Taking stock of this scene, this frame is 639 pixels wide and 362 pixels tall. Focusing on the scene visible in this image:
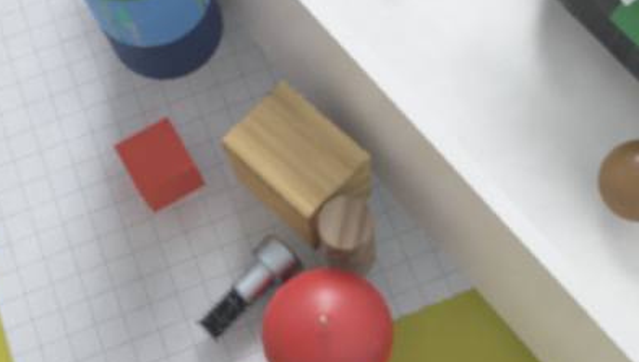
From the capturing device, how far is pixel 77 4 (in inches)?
22.14

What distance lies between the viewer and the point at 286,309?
45.0cm

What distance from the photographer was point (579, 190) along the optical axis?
20.00 inches

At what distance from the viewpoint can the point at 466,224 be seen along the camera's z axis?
0.43 metres
